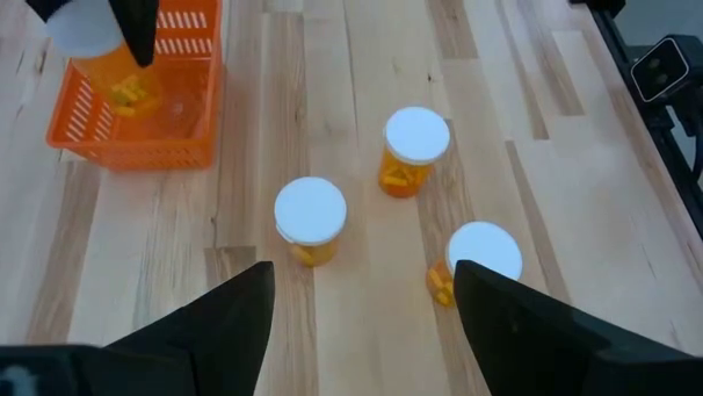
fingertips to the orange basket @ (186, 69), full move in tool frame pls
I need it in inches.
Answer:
The fingertips will meet the orange basket @ (186, 69) after a gripper-frame move of 6.1 in to the left, 2.5 in up and 11.4 in forward.
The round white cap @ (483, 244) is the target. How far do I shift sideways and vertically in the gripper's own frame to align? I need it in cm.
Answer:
Aligning the claw with the round white cap @ (483, 244) in gripper coordinates takes 8.0 cm to the right and 4.1 cm down.
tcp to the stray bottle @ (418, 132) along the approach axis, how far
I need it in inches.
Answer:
6.6 in along the approach axis.
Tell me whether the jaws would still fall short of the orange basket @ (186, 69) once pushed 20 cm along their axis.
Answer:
yes
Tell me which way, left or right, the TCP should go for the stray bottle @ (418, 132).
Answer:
I'd say right.
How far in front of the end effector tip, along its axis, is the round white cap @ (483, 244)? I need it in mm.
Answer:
112 mm in the pointing direction.
